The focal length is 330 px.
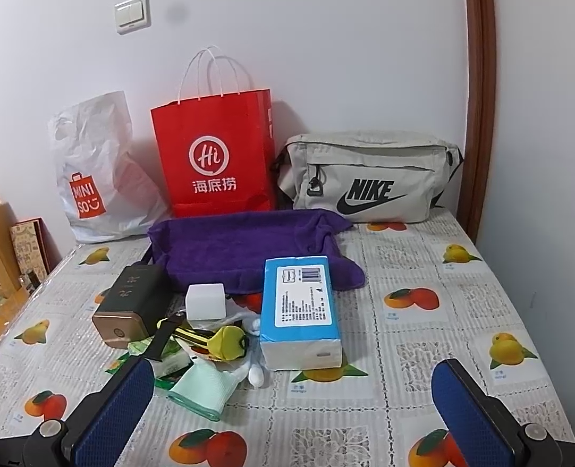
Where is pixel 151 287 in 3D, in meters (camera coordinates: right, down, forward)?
(-0.193, 0.073, 0.431)

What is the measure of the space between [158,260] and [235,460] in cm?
40.2

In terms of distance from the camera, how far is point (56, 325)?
0.443 metres

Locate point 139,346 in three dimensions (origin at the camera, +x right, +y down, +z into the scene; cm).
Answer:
(-18.3, 13.4, 35.5)

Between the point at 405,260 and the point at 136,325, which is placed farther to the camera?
the point at 405,260

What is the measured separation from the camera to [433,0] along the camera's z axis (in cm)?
56.5

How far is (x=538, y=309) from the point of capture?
495 millimetres

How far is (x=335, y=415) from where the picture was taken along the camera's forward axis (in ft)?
0.992

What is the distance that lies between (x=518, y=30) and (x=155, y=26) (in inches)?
31.29

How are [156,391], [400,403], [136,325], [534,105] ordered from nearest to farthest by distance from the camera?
[400,403], [156,391], [136,325], [534,105]

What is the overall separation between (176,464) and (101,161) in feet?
1.851

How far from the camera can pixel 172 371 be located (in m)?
0.337

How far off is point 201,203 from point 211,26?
415 millimetres

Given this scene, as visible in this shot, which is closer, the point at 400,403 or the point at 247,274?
the point at 400,403

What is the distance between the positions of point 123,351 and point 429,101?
0.802 meters

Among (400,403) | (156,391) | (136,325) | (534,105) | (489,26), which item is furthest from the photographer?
(489,26)

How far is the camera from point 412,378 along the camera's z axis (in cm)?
33.2

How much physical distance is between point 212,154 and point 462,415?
0.639 meters

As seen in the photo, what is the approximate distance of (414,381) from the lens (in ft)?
1.075

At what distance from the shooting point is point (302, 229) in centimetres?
62.6

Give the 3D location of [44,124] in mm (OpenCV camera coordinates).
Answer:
(-696, -335, 713)

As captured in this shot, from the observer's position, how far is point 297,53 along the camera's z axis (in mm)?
655

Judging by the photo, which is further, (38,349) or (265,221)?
(265,221)
